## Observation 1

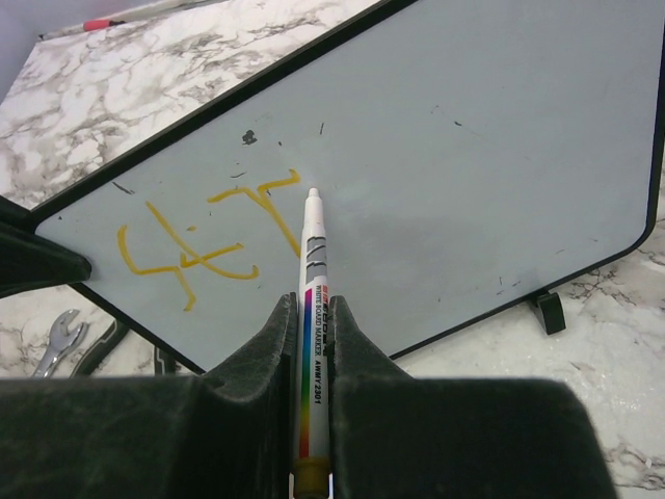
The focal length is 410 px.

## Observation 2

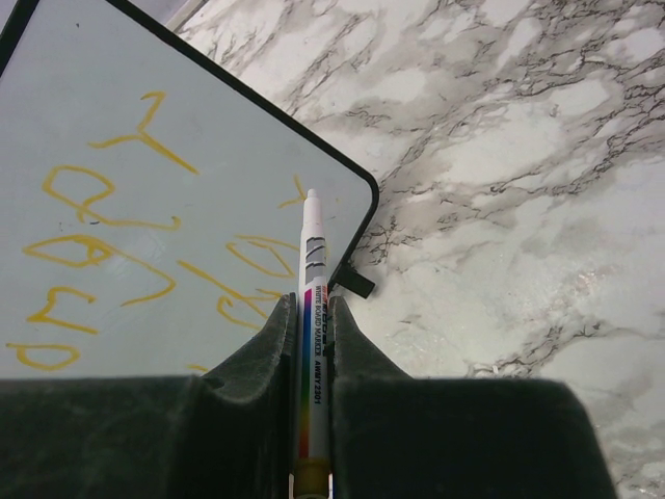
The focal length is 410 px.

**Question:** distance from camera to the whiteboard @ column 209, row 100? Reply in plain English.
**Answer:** It's about 20.6 cm away.

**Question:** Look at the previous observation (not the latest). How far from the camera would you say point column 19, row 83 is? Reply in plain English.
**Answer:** Depth: 69.2 cm.

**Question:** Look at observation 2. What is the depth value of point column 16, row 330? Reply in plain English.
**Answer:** Roughly 19.2 cm from the viewpoint.

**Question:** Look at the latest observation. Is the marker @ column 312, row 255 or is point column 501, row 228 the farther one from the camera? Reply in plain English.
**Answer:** Farther: point column 501, row 228

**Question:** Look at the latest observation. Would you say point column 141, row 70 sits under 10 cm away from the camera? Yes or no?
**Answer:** no

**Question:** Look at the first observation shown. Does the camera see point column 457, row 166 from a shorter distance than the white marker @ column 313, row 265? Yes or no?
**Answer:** no

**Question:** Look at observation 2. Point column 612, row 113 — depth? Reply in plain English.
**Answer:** It's 24.4 cm away.

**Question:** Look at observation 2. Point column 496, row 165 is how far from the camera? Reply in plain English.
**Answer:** Its depth is about 27.0 cm.

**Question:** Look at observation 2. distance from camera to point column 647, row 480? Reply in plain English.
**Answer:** Somewhere near 19.8 cm.

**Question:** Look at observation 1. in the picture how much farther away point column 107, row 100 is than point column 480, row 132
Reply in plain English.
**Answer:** Roughly 39.6 cm farther from the camera.

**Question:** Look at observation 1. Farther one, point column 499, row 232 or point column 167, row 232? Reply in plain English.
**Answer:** The farther one is point column 499, row 232.

